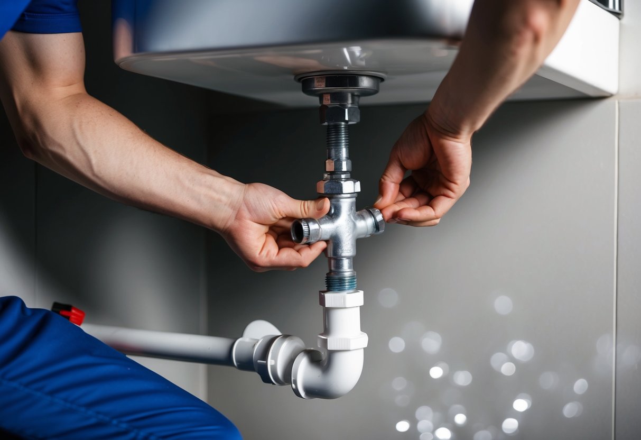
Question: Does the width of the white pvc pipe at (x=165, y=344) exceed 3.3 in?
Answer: No

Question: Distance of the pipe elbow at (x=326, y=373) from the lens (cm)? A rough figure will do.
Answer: Looks like 114 cm.

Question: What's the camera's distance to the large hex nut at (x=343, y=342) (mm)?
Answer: That's 1127 mm.

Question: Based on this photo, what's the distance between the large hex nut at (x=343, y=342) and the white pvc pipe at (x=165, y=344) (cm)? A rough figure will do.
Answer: They're about 29 cm apart.

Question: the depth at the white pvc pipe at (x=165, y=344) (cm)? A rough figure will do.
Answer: 129 cm from the camera.

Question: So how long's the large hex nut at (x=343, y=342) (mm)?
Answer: 58 mm end to end.

